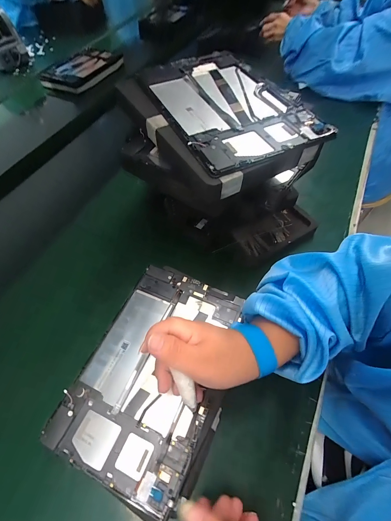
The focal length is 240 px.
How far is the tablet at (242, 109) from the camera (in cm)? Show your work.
Endpoints: (183, 59), (290, 169)
True span ≈ 18.6 cm
Span in pixels = √((290 - 183)² + (169 - 59)²) = 153 px
Depth = focal length · true span / span in pixels = 240 · 18.6 / 153 = 29.2 cm
